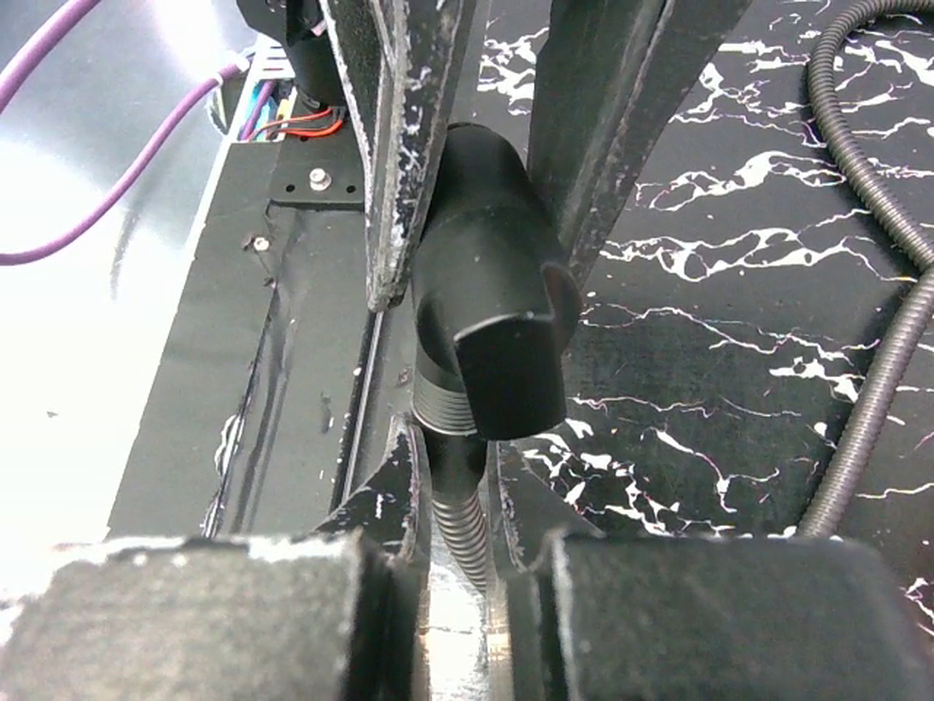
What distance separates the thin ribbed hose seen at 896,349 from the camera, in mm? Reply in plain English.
The range from the camera to the thin ribbed hose seen at 896,349 is 275mm.
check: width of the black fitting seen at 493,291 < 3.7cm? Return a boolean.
true
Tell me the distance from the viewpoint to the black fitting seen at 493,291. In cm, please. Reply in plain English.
Seen from the camera, the black fitting seen at 493,291 lies at a depth of 7.5cm.
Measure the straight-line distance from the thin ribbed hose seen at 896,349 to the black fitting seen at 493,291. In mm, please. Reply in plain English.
In the real scene, the thin ribbed hose seen at 896,349 and the black fitting seen at 493,291 are separated by 286mm, point to point.
